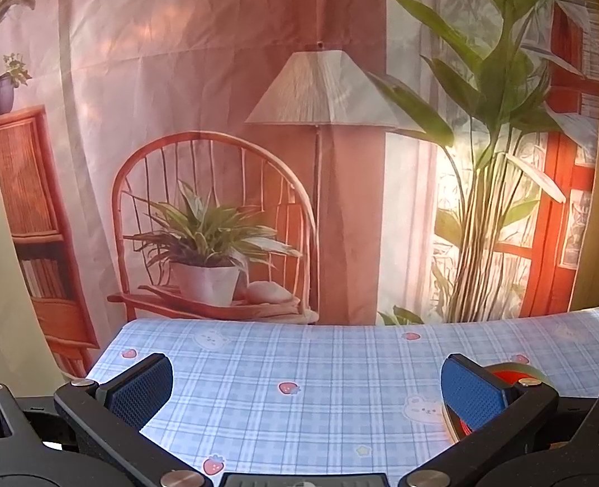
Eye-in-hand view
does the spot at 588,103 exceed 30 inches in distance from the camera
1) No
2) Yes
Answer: 1)
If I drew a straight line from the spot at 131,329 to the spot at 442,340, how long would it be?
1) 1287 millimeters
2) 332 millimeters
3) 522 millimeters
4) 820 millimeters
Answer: 3)
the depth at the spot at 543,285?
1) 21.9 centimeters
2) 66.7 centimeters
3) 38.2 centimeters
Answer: 2)
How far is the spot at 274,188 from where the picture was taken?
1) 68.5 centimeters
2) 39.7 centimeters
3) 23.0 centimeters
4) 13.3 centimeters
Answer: 1)
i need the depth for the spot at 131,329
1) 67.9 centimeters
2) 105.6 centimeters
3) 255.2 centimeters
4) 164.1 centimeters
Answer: 1)
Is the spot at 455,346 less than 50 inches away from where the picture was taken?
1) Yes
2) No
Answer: 1)
